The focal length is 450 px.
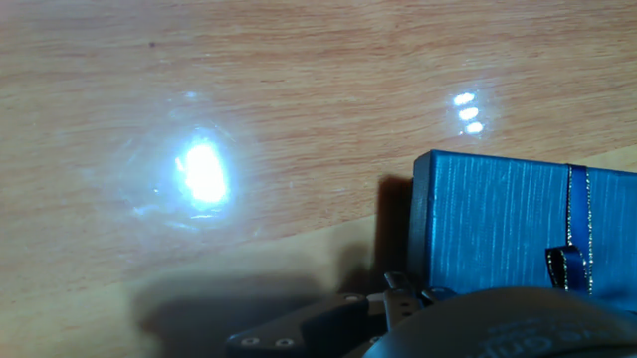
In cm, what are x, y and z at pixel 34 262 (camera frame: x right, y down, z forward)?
(-14.4, 4.0, 22.3)

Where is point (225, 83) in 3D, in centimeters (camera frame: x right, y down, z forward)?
(-5.8, -5.7, 26.1)

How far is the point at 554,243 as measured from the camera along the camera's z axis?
0.184m

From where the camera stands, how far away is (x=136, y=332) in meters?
0.234

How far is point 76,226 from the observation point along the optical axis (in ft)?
0.756

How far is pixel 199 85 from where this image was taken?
0.256 metres

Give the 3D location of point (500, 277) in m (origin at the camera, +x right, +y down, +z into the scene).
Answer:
(0.070, 0.039, 0.180)

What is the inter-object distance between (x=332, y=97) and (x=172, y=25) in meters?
0.101

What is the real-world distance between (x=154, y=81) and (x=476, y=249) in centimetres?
18.8

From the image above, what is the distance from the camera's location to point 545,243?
0.183 m

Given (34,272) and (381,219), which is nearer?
(34,272)

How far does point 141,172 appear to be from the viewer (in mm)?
242

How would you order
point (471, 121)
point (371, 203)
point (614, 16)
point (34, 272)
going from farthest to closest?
point (614, 16), point (471, 121), point (371, 203), point (34, 272)

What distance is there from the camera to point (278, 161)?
26.5 cm

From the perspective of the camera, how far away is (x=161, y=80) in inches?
9.85

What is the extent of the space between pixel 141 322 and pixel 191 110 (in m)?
0.116

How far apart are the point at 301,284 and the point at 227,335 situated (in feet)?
0.160

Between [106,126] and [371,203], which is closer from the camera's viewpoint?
[106,126]

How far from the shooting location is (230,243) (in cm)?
25.3

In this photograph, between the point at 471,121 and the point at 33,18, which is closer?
the point at 33,18

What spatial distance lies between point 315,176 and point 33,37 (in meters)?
0.166

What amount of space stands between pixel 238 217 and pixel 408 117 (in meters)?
0.127

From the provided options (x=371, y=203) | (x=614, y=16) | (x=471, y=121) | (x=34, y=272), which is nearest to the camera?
(x=34, y=272)
